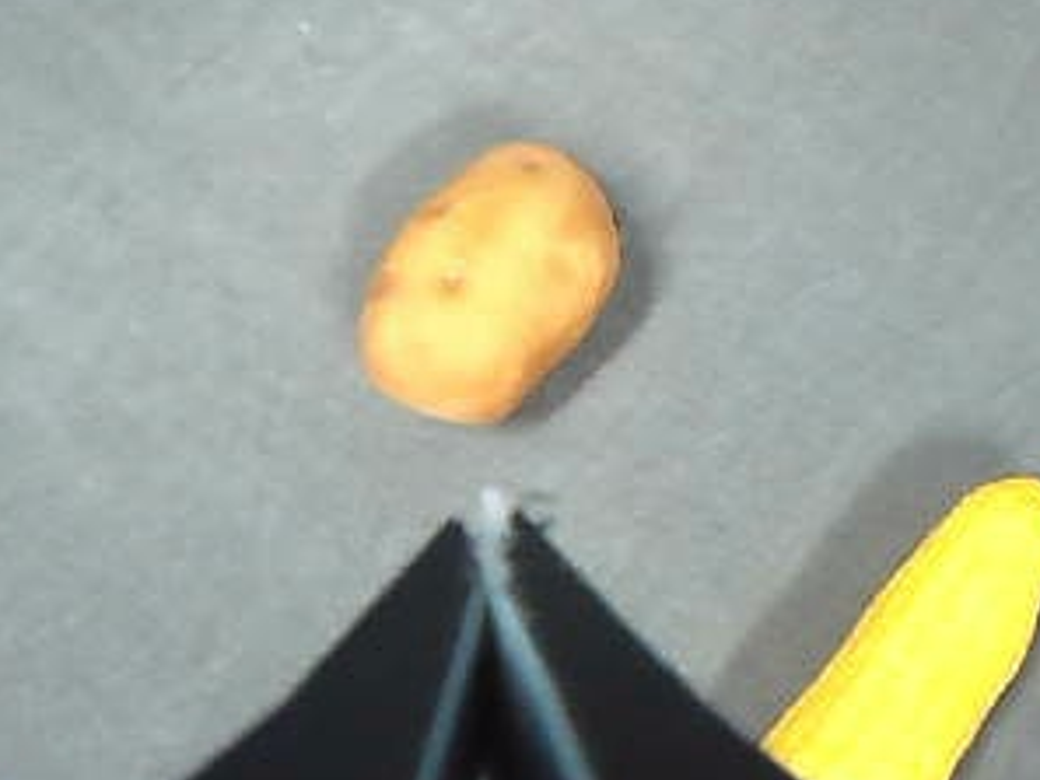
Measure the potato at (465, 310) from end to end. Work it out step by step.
Actual size ≈ 8.7 cm
Opposite edges: (385, 391), (593, 183)
Apparent size = √((593 - 385)² + (391 - 183)²) = 294 px
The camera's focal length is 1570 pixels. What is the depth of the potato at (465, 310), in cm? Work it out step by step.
Distance from the camera = focal length × actual size / apparent size = 1570 × 8.7 / 294 = 46.5 cm
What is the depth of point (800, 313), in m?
0.502
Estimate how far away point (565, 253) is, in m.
0.452
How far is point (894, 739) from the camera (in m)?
0.408
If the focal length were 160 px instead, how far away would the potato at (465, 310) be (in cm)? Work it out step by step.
Distance from the camera = focal length × actual size / apparent size = 160 × 8.7 / 294 = 4.7 cm
